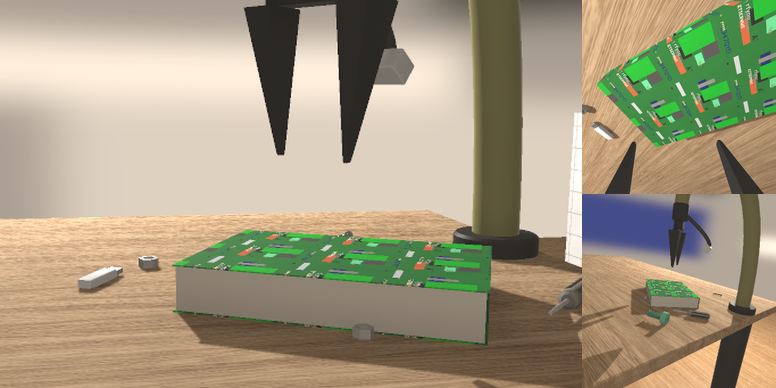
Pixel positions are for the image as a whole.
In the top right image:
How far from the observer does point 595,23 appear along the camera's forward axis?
5.78 inches

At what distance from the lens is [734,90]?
17.8 cm

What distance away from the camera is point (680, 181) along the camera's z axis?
1.376 feet

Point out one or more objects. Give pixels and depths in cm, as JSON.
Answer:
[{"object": "book", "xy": [716, 69], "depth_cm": 15.9}, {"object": "USB stick", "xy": [602, 131], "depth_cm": 24.4}]

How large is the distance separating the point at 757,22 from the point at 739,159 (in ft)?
1.076

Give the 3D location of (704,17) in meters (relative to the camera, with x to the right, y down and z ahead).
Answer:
(0.026, -0.087, 0.151)

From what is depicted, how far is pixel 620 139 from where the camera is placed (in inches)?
10.86

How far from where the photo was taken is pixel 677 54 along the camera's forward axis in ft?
0.472

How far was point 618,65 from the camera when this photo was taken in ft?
0.588

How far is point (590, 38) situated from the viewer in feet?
0.509

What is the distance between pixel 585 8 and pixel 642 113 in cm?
14.6

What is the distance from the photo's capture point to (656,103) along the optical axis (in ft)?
0.592

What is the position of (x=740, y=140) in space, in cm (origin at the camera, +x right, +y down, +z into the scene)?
(13.1, 9.6, 30.4)
